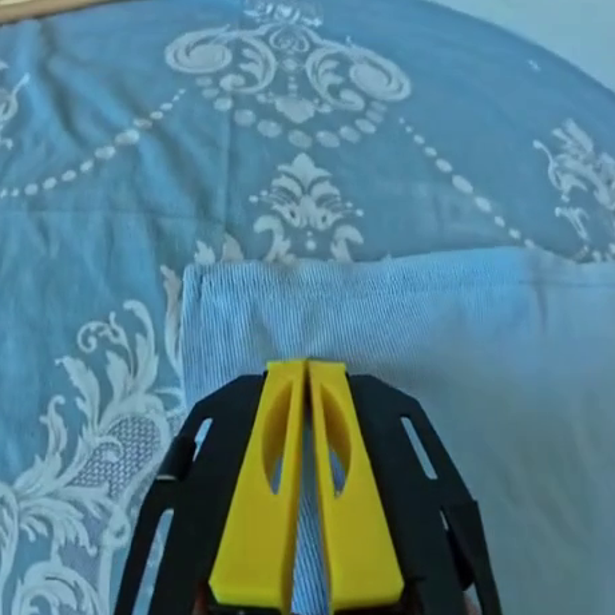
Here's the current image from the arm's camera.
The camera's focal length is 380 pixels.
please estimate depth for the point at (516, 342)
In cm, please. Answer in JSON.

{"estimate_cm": 30.7}

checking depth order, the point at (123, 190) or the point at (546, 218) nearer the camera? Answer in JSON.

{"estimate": "point at (123, 190)"}

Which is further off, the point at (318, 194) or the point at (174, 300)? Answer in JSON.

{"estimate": "point at (318, 194)"}

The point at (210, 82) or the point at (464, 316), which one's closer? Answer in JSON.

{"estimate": "point at (464, 316)"}

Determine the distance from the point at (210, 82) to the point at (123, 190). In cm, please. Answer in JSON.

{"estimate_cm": 20.2}

